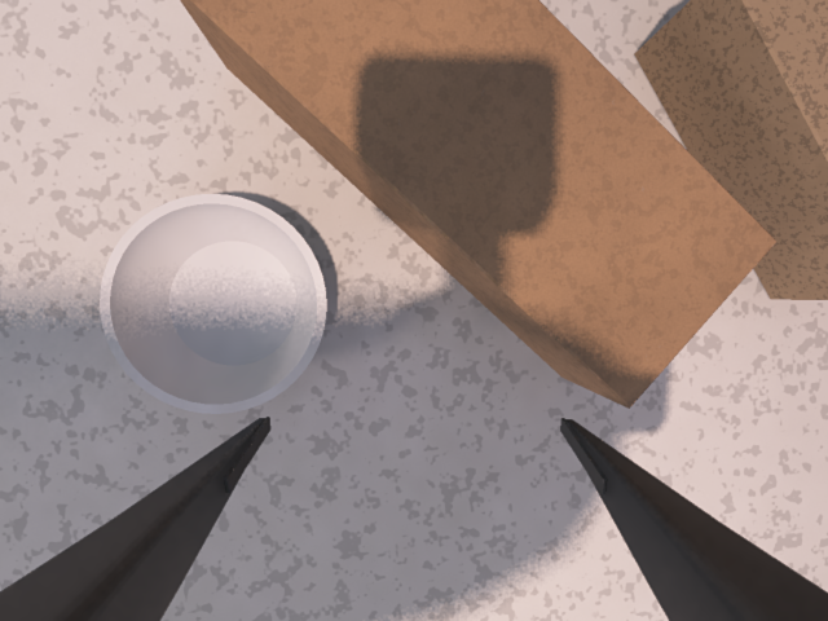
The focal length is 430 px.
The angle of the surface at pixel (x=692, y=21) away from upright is 0 degrees.
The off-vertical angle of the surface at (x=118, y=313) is 15 degrees.
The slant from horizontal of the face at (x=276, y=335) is 0 degrees.
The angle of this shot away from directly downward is 5 degrees.
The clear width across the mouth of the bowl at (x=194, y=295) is 0.074 m.
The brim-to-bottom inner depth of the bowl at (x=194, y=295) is 0.020 m.
